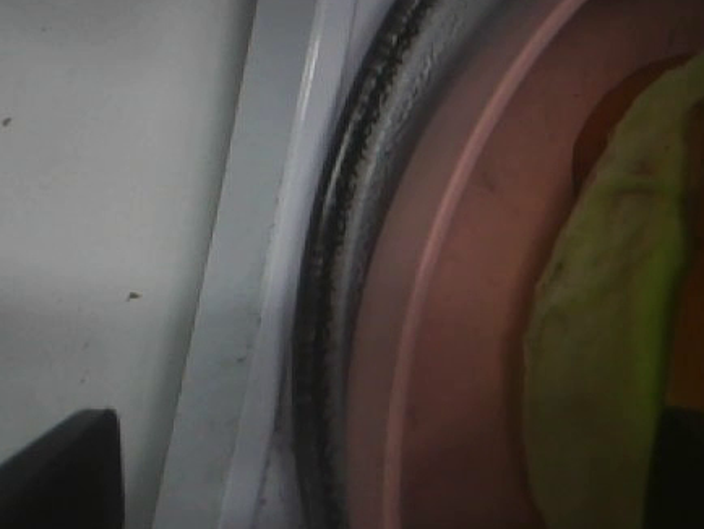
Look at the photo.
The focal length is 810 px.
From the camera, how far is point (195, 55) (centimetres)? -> Approximately 19.8 centimetres.
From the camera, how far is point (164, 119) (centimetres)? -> Approximately 19.5 centimetres.
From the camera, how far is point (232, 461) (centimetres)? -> Approximately 16.2 centimetres.
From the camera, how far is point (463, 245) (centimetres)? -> Approximately 18.2 centimetres.
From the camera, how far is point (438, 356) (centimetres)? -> Approximately 18.0 centimetres.
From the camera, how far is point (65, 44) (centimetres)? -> Approximately 18.2 centimetres.
